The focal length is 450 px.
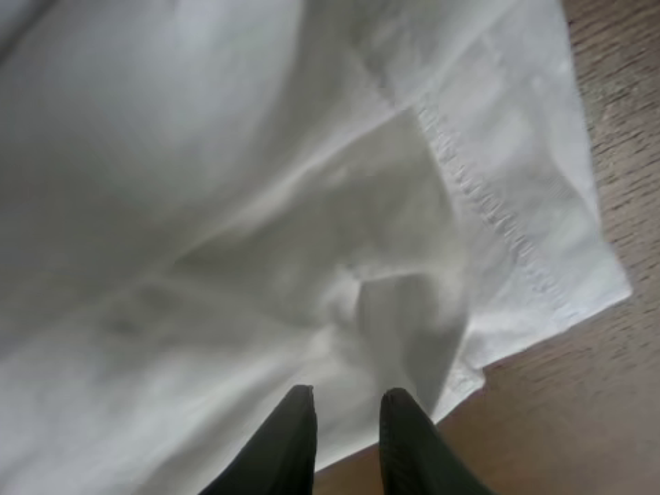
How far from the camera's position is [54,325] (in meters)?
0.106

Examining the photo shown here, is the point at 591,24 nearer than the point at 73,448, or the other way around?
the point at 591,24

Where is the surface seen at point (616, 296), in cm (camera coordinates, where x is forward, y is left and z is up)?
(12.1, -8.0, -1.4)

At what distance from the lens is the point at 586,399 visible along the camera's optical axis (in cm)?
14.5

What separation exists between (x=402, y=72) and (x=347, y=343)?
68 mm

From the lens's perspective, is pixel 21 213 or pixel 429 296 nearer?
pixel 21 213

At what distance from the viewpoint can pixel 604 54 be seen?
0.086 meters

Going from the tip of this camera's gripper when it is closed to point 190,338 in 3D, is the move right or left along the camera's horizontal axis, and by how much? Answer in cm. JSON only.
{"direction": "left", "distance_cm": 3.8}

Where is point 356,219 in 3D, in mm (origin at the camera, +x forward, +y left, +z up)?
(101, -6, 6)

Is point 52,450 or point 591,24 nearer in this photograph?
point 591,24

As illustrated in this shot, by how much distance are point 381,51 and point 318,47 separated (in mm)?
12

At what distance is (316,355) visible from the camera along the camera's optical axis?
11.9cm

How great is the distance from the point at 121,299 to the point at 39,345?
24 millimetres

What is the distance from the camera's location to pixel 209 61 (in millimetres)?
80

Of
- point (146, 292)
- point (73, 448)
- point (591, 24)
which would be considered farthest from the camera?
point (73, 448)

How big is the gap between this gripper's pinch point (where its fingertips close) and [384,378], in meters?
0.033

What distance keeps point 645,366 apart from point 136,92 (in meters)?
0.164

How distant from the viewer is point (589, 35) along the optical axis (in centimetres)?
8.4

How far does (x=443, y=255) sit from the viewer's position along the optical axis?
10.7 centimetres

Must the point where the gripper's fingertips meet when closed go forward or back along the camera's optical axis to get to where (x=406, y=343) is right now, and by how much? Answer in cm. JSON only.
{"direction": "forward", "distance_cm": 2.5}

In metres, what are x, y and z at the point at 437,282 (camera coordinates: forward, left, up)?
(0.111, -0.027, -0.009)

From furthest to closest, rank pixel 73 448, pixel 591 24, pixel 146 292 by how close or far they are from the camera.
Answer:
pixel 73 448, pixel 146 292, pixel 591 24

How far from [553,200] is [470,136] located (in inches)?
1.07

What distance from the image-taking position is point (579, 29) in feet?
0.273

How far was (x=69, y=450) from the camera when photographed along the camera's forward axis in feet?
0.410

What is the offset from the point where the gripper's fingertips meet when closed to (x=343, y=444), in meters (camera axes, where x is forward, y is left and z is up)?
(0.044, -0.001, -0.027)

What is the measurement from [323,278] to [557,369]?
83mm
